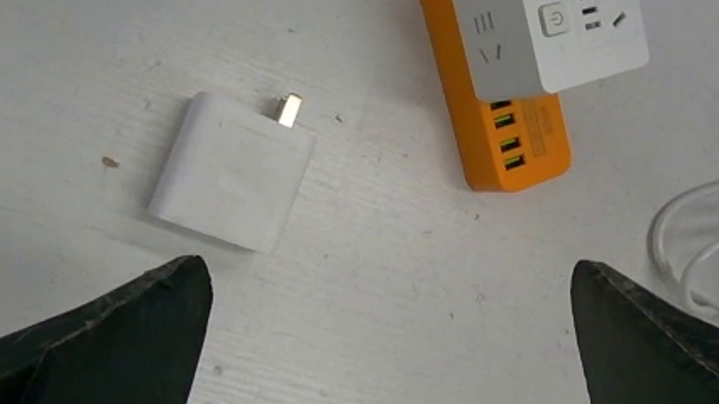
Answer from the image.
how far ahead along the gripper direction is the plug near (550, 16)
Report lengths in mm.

About 148 mm.

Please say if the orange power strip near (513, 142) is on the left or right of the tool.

Right.

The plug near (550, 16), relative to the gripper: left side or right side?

Right.

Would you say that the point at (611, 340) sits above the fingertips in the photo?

No.

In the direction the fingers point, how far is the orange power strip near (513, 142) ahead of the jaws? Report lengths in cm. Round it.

About 16 cm.

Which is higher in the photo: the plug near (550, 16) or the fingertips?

The plug near (550, 16).

